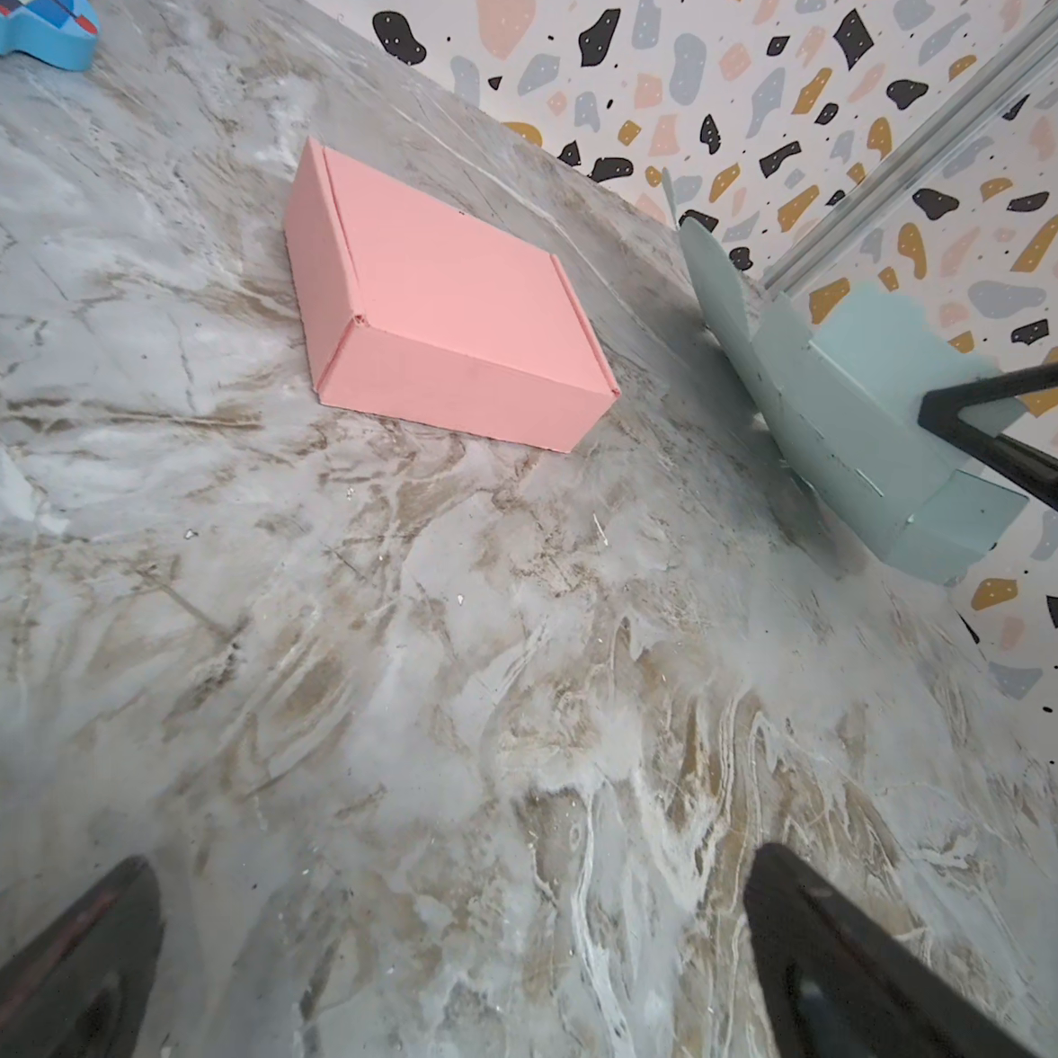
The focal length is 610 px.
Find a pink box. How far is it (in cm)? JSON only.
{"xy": [440, 314], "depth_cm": 25.7}
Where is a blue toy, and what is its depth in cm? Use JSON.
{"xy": [15, 14], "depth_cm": 23.6}
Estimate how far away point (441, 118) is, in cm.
46.4
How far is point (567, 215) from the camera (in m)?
0.510
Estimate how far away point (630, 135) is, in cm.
60.8
